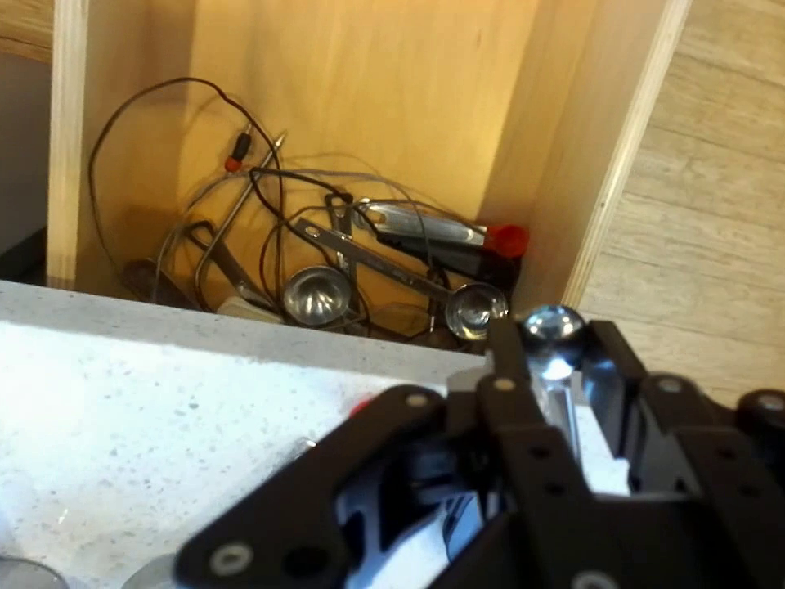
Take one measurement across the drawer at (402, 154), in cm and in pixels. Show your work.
True size ≈ 28.0 cm
Opposite edges: (51, 154), (634, 154)
Size in pixels = 634 − 51 = 583 px
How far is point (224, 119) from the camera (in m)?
0.358
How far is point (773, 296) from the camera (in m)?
1.550
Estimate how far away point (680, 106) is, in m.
1.293
